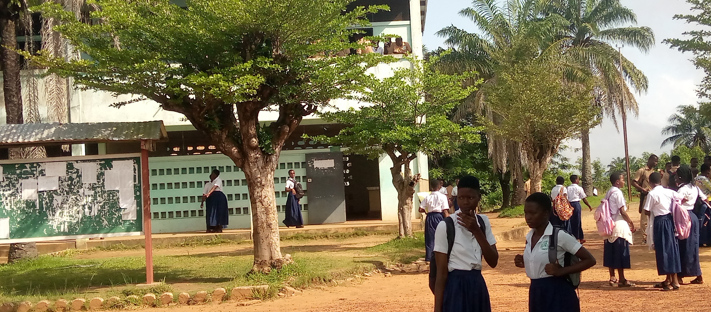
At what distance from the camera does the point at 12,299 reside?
10994 mm

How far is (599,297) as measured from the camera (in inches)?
369

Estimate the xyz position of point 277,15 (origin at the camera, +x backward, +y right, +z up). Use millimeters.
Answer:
(-10935, -1069, 1953)

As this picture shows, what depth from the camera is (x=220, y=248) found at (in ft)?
58.7

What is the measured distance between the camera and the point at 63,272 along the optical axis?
14128 millimetres

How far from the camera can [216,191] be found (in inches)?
784

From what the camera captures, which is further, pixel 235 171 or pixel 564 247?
pixel 235 171

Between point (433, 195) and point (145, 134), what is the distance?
4.64m

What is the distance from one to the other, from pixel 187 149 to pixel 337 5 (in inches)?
458

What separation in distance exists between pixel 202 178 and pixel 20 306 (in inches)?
427

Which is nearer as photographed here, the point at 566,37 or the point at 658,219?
the point at 658,219

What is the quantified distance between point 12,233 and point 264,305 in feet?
13.5

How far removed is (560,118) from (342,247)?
35.4ft

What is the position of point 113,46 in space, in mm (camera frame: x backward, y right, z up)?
(-13256, -4000, 1818)

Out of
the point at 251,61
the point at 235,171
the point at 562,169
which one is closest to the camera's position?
the point at 251,61

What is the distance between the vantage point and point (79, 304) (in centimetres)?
1069

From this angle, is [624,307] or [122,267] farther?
[122,267]

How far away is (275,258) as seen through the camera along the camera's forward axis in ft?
39.5

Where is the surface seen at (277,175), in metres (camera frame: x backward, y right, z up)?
(-21.81, -2.16, -0.56)

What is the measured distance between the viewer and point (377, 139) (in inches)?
649

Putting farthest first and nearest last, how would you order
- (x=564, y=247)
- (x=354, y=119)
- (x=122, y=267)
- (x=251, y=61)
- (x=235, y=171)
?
(x=235, y=171) → (x=354, y=119) → (x=122, y=267) → (x=251, y=61) → (x=564, y=247)

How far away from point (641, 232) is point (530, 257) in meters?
12.4

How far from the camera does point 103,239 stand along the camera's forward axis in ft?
44.2
